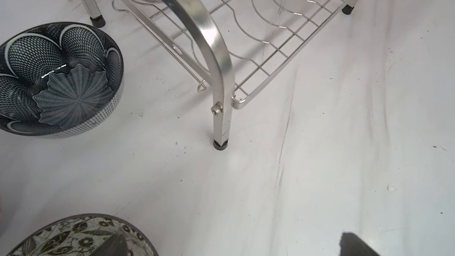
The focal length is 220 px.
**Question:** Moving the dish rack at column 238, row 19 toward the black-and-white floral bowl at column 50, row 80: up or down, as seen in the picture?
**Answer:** Down

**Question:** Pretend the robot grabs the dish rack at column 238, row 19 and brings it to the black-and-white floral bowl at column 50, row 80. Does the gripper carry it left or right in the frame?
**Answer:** Left

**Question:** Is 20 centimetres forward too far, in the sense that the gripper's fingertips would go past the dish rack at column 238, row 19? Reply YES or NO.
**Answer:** NO

